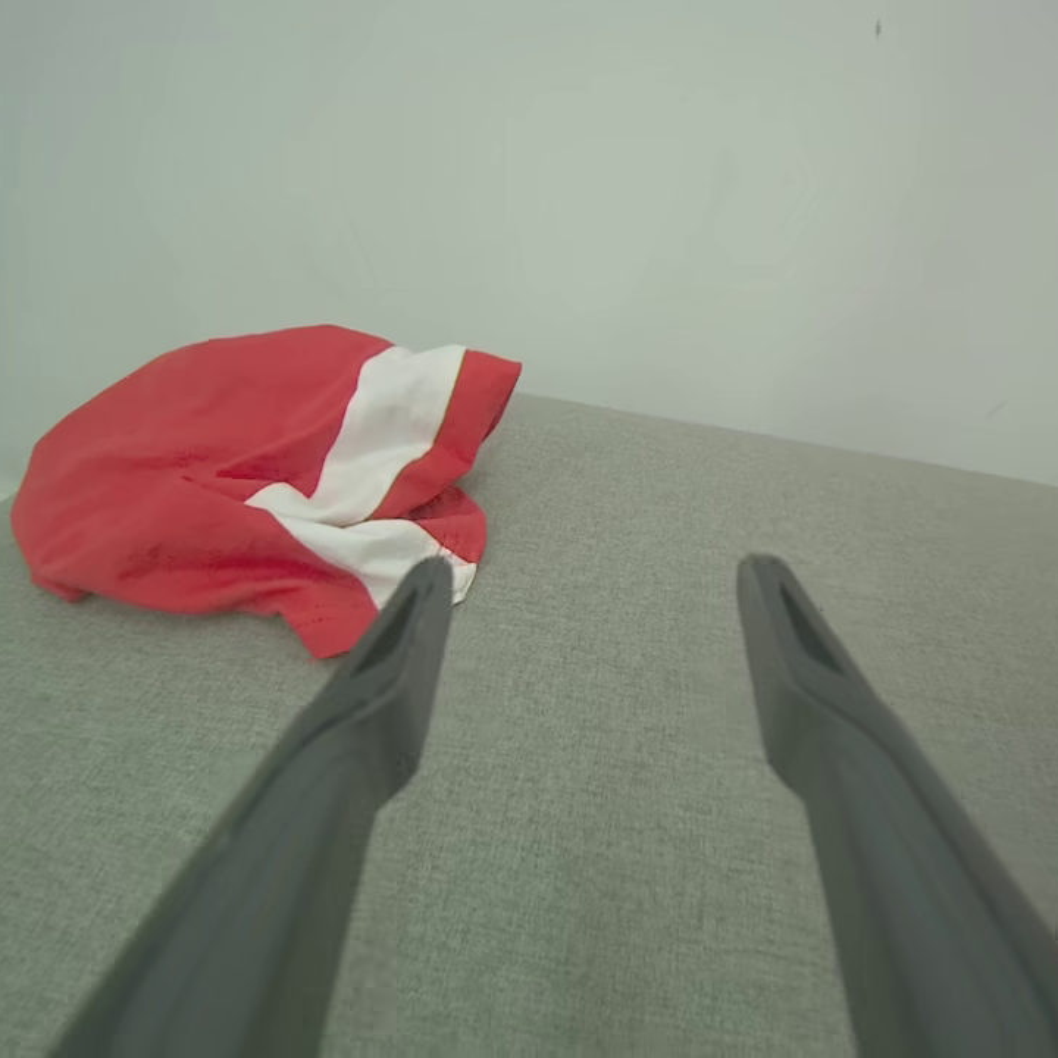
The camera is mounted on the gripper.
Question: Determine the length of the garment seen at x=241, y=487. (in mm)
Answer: 192

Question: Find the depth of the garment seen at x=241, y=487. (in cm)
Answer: 25

